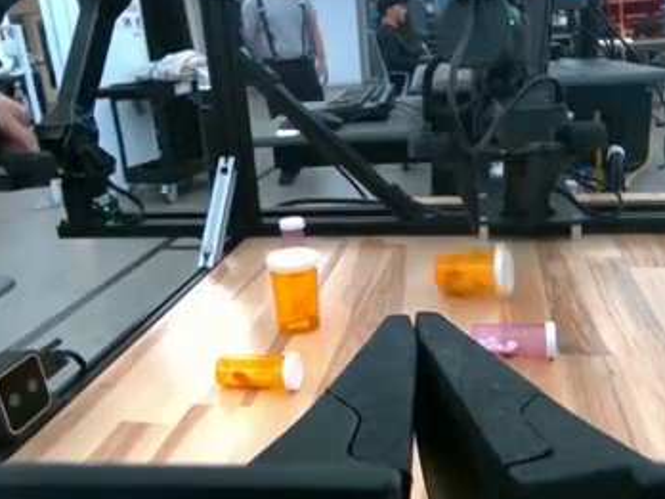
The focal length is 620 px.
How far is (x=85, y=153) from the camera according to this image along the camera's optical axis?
867 mm

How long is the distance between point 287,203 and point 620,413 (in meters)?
0.612

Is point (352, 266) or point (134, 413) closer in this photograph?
point (134, 413)

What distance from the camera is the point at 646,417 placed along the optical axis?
39.6 cm

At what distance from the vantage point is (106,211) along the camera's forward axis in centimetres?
90.3

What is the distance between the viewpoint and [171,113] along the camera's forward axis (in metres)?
4.406

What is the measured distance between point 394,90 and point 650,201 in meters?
0.887

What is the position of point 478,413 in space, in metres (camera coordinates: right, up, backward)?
(0.016, -0.018, -0.069)

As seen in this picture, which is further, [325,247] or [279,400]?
[325,247]

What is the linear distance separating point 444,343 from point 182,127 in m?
4.589

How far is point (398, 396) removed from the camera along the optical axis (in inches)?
2.90

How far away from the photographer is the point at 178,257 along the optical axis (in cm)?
95.0

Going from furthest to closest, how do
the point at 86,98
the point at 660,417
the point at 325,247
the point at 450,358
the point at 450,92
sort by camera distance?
the point at 86,98 → the point at 325,247 → the point at 450,92 → the point at 660,417 → the point at 450,358

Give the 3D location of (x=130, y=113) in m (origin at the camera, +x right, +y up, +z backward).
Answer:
(-1.441, 0.976, -4.487)

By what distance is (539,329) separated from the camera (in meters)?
0.477

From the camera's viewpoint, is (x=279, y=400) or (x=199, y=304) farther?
(x=199, y=304)

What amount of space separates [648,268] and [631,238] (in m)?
0.098

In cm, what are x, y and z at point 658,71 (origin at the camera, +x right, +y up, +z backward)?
(60.2, 32.8, -110.9)

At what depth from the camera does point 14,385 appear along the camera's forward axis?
0.426 m

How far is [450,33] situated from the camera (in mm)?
512

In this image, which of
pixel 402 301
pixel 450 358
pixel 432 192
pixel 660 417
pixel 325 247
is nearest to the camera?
pixel 450 358

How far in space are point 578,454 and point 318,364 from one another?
45.0 centimetres

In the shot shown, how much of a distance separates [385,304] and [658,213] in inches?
15.17
